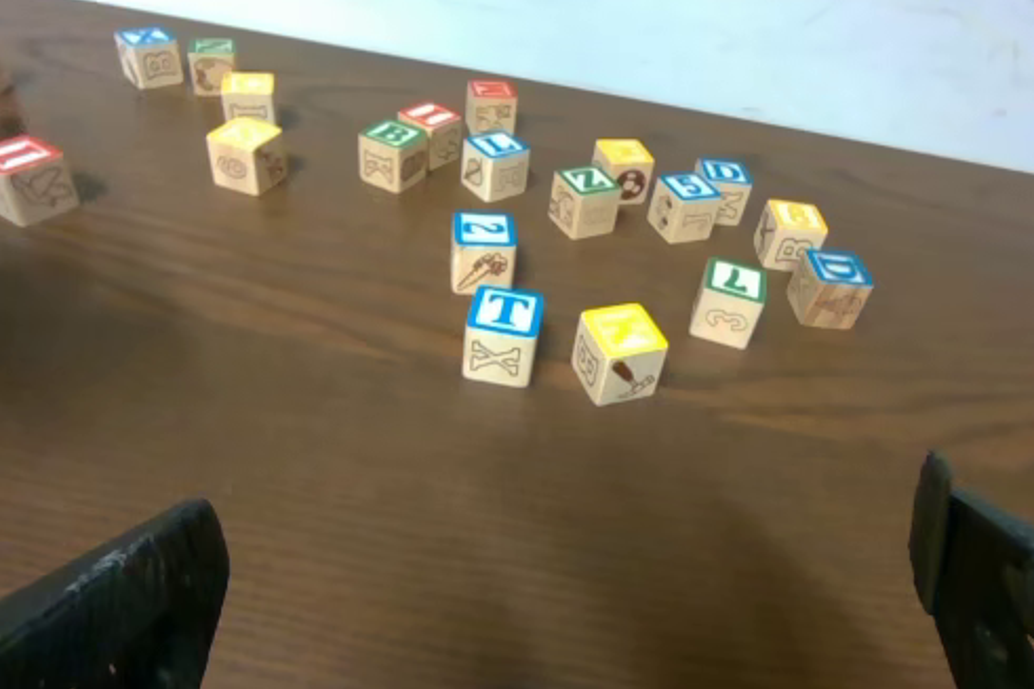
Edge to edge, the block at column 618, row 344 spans 4.3 centimetres.
